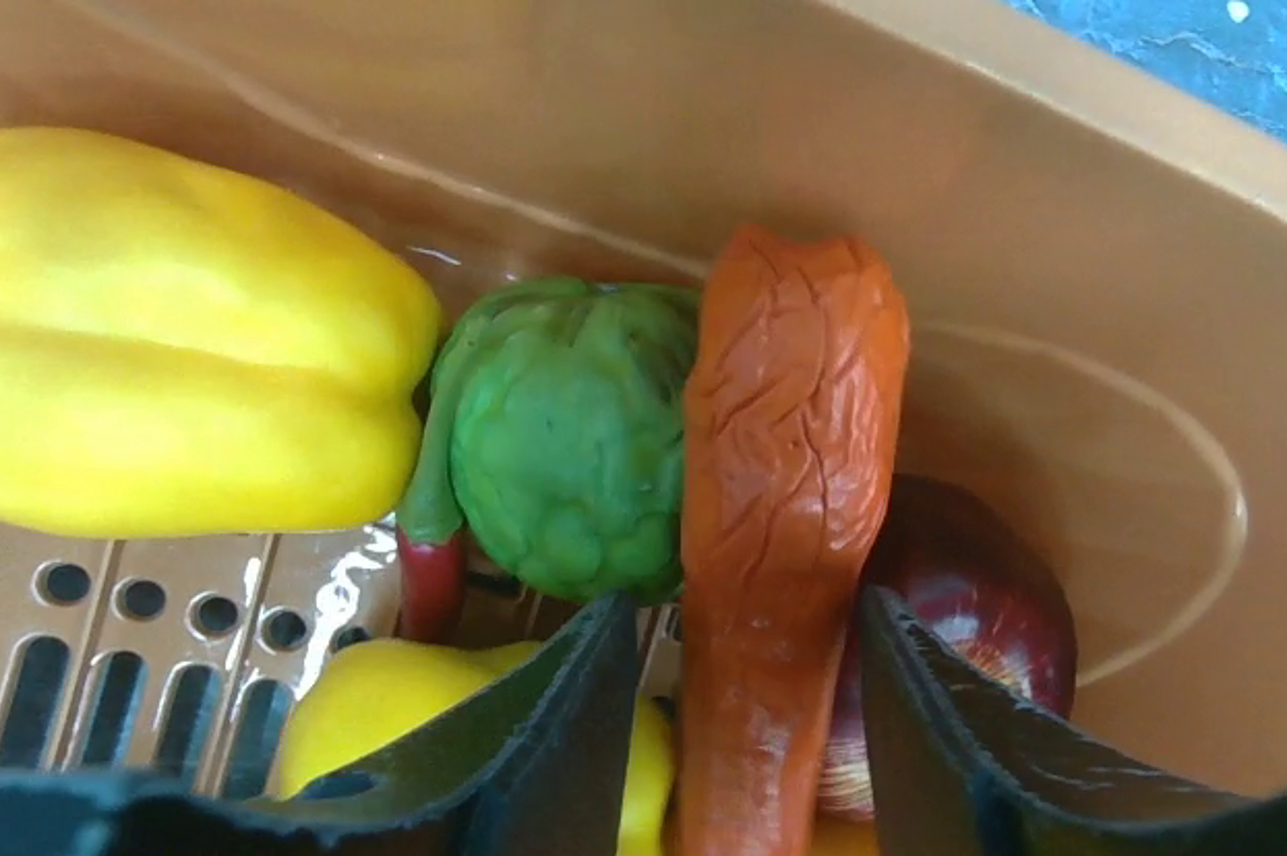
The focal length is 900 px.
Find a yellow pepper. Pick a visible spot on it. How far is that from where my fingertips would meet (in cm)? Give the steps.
Where the fingertips would meet: pixel (745, 610), depth ≈ 14.9 cm
Yellow pepper: pixel (154, 346), depth ≈ 14.0 cm
Forward = object depth - fingertip depth = 14.0 - 14.9 = -0.9 cm
Right of the fingertips ≈ -9.3 cm
Down from the fingertips ≈ -4.3 cm
Total distance = √(forward² + right² + down²) = √((-0.9)² + (-9.3)² + (-4.3)²) = 10.3 cm
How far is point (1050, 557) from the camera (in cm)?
19.5
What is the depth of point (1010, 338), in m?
0.16
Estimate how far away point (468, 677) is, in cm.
16.0
